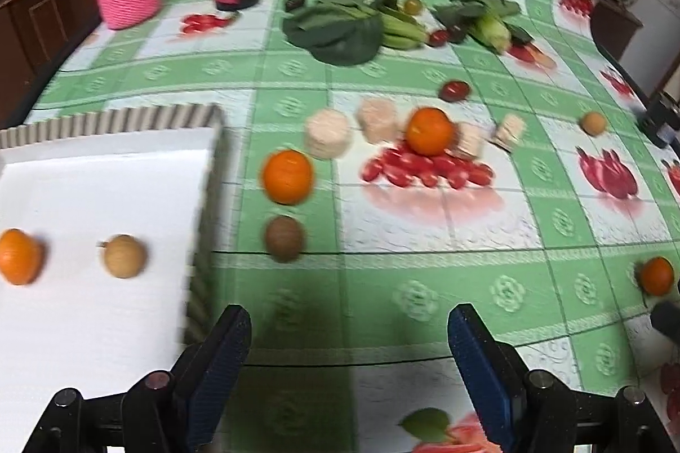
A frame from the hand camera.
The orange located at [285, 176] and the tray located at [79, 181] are 0.153 metres apart.
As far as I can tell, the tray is 0.186 metres from the camera.
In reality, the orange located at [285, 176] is 0.030 metres wide.
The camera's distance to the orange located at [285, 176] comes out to 0.184 metres.
